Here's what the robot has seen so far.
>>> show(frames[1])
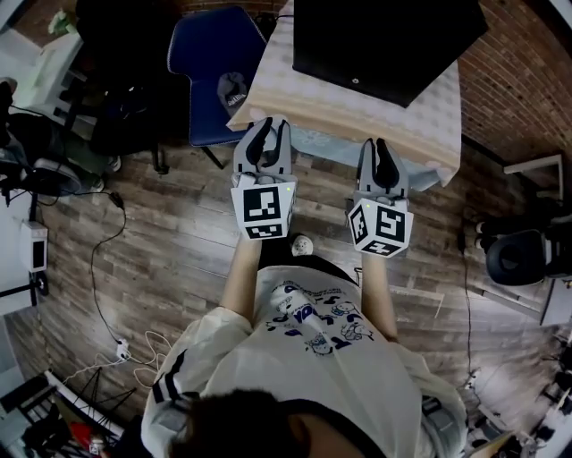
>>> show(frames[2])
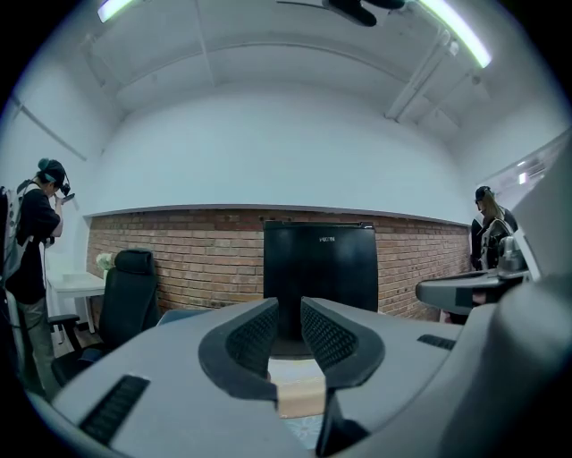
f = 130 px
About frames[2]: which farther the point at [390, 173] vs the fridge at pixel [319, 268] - the point at [390, 173]
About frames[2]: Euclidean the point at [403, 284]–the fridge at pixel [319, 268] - 44.0 in
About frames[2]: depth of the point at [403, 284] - 36.9 in
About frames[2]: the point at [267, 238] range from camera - 17.3 in
